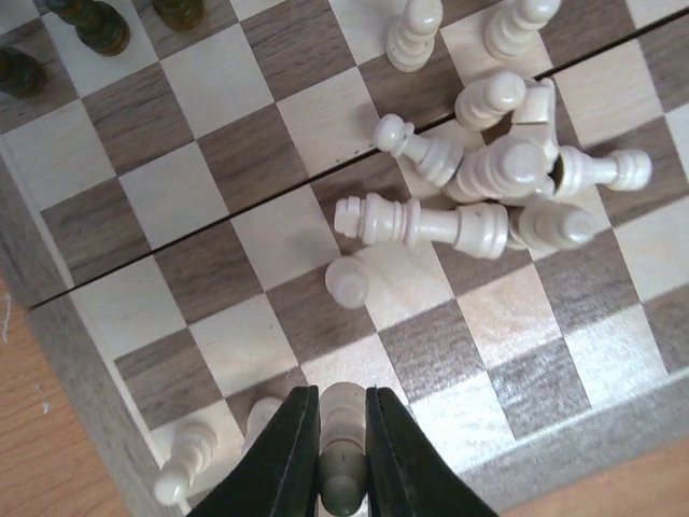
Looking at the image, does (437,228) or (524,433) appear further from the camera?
(524,433)

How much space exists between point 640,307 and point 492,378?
2.34 inches

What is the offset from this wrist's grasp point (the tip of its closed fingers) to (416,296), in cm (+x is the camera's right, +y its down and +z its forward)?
(2.6, -2.1, 5.5)

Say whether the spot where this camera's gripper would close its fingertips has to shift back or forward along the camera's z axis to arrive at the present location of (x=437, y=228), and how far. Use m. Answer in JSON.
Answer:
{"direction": "forward", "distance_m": 0.040}

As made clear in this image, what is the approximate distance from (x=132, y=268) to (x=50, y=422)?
0.091m

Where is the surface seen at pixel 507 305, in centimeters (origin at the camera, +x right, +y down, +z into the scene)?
(6.0, 1.6, 15.1)

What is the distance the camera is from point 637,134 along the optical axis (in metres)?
0.146

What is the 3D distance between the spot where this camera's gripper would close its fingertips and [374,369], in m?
0.059

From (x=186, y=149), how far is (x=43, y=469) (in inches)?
6.11

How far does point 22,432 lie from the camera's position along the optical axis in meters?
0.181

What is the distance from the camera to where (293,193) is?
0.147 m

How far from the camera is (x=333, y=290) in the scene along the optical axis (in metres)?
0.143

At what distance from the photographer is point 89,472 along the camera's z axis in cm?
18.3

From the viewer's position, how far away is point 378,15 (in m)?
0.142

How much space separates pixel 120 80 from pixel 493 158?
0.415 ft

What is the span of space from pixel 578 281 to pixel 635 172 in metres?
0.040

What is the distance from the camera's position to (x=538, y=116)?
12.5 centimetres

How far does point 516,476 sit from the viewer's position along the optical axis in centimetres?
15.8

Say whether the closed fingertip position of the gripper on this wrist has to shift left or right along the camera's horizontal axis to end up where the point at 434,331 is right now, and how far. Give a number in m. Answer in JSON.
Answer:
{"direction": "right", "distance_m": 0.033}

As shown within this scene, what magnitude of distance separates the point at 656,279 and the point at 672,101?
62 mm

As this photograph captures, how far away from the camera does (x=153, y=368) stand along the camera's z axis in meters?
0.153

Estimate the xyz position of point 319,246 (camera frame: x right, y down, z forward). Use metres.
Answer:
(-0.007, -0.005, 0.149)

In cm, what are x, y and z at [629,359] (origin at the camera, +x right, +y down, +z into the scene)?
(10.6, 3.6, 15.4)
